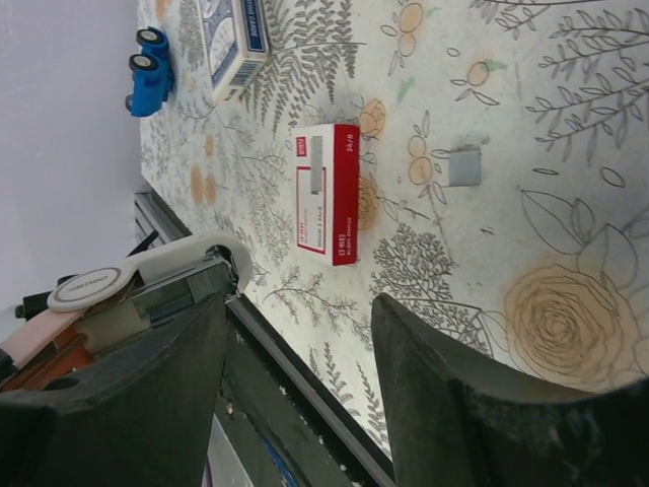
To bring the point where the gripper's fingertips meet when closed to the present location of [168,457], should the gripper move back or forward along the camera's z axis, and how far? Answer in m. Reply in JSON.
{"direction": "back", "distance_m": 0.064}

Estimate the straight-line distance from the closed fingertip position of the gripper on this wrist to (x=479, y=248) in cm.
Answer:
6.9

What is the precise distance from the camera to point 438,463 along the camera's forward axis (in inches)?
3.12

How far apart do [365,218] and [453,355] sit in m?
0.128

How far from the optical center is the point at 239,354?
1.207 ft

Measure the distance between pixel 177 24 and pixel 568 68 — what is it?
39.9cm

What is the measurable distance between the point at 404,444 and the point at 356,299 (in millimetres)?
123

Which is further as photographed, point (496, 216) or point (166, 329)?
point (496, 216)

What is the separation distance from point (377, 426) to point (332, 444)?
55 mm

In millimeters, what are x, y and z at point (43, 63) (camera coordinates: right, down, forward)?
(-376, -241, 564)

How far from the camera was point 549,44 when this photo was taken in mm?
134

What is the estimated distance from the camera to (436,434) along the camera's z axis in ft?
0.261

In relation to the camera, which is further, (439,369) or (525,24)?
(525,24)

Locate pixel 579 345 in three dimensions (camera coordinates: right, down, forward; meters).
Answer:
(0.077, 0.031, 0.135)

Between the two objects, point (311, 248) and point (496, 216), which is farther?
point (311, 248)

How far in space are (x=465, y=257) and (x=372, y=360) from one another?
81 millimetres

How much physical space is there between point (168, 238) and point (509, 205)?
0.456 meters

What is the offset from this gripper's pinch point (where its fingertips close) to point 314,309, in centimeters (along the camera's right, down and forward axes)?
(0.3, 2.0, 11.3)

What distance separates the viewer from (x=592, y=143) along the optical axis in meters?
0.127

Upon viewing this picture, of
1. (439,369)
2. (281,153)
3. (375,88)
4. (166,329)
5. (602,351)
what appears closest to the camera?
(439,369)

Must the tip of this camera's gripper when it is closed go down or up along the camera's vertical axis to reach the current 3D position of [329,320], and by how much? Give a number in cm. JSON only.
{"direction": "down", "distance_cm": 2.4}

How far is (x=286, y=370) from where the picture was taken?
307 millimetres

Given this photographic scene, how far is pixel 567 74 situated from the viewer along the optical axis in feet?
0.429

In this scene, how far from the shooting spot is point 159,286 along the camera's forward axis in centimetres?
14.1

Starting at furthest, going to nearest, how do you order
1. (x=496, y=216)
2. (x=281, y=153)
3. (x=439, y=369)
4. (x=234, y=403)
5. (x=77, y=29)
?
(x=77, y=29), (x=234, y=403), (x=281, y=153), (x=496, y=216), (x=439, y=369)

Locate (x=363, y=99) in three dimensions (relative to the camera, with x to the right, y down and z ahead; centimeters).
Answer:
(1.8, -6.7, 20.6)

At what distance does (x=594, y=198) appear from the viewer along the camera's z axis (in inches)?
5.04
